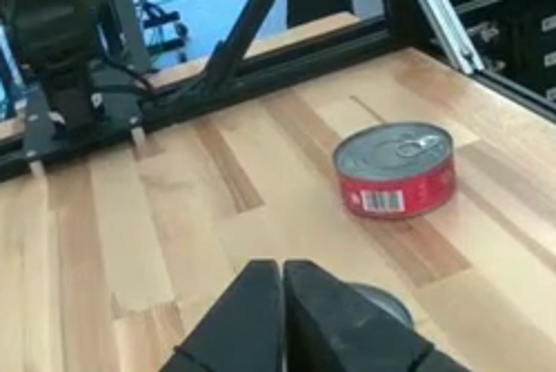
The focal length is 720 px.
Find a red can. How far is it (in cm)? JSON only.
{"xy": [396, 157], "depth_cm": 50.4}
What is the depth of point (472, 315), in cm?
39.7
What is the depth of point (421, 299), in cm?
42.0
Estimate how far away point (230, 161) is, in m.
0.643
